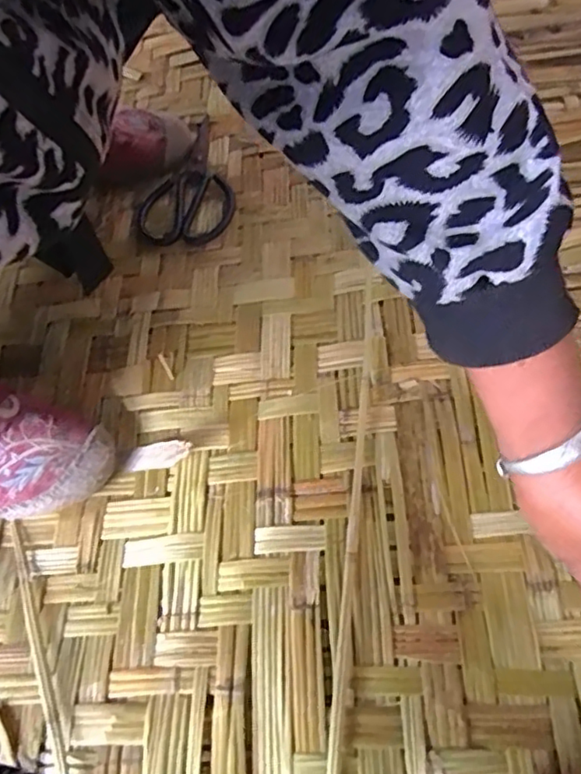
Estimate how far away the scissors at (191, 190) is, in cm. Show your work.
Opposite edges: (208, 121), (135, 225)
True span across the line of sight ≈ 13.2 cm
Span in the image = √((208 - 135)² + (225 - 121)²) = 127 px
Focal length ≈ 600 px
Distance = focal length × true span / span in the image = 600 × 13.2 / 127 = 62.4 cm
